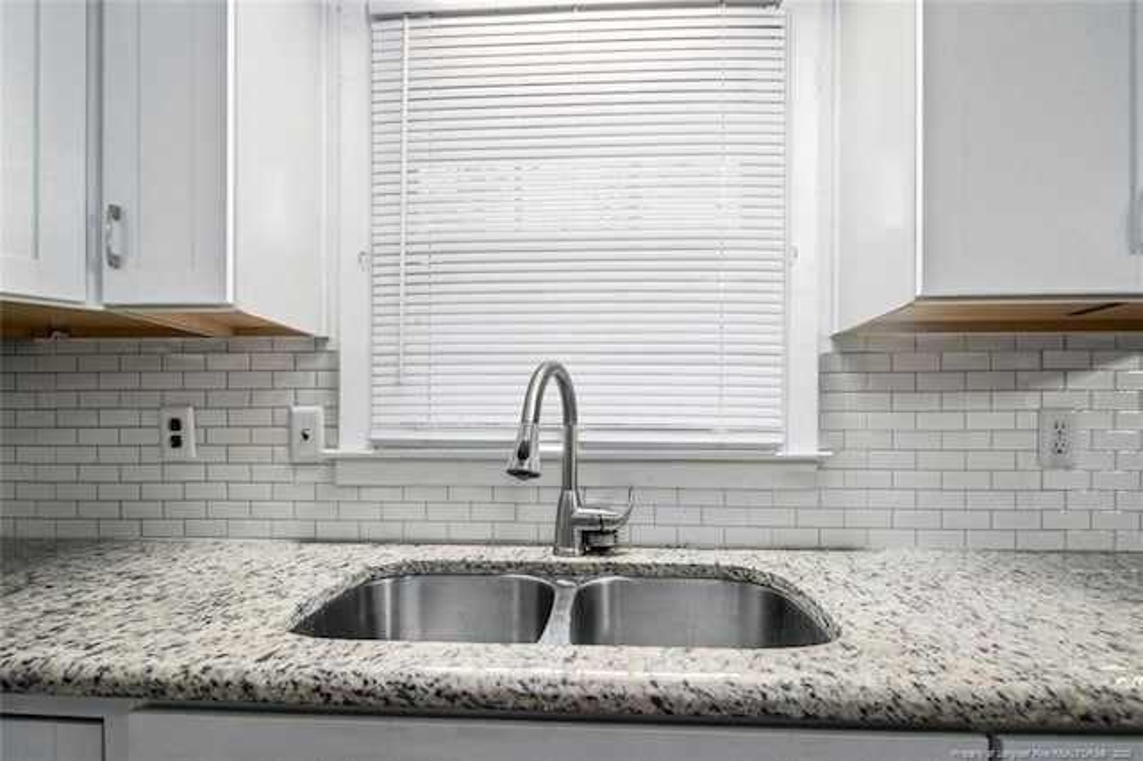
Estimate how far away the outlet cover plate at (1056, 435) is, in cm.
130.6
